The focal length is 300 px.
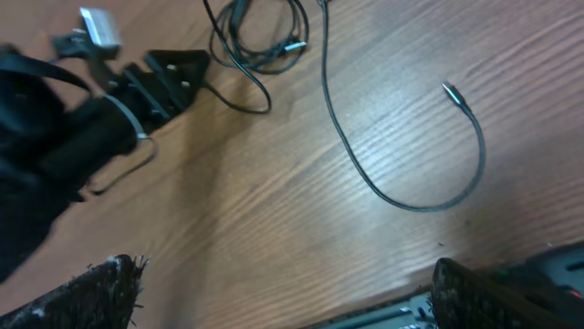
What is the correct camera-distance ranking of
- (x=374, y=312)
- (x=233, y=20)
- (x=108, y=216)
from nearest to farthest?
1. (x=374, y=312)
2. (x=233, y=20)
3. (x=108, y=216)

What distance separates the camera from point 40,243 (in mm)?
245

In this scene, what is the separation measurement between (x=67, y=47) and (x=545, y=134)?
485 mm

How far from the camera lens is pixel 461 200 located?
1.078 ft

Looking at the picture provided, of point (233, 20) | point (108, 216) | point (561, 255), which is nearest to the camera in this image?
point (561, 255)

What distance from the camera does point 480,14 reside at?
0.322 meters

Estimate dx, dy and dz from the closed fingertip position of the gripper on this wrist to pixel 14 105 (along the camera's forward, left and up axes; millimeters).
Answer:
(126, 207, 78)

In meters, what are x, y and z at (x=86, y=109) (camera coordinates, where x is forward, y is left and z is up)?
(0.278, 0.193, 0.051)

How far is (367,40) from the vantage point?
0.369m

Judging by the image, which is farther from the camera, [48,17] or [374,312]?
[48,17]

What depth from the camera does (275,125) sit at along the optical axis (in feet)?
1.374

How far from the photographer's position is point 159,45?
50.6 centimetres

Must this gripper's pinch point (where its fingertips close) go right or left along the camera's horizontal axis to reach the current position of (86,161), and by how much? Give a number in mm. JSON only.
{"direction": "left", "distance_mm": 187}

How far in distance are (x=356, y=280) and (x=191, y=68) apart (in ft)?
1.061

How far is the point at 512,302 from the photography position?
0.211ft

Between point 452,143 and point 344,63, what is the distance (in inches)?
6.39

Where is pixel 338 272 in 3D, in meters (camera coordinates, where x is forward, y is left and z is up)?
(0.383, -0.064, -0.142)

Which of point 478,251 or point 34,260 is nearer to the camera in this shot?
point 478,251

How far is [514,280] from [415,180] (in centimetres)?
13.3

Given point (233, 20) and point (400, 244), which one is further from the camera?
point (233, 20)

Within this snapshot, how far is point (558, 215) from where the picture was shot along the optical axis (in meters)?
0.295

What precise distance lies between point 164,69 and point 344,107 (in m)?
0.214

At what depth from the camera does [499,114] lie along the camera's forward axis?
0.314m

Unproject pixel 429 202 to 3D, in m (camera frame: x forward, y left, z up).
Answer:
(0.342, -0.162, -0.045)

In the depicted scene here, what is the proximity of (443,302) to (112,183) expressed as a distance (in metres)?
0.596

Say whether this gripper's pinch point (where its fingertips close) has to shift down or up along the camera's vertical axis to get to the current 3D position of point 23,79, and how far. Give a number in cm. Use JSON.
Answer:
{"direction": "up", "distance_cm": 9.9}

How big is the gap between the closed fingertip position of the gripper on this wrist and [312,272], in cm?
32.4
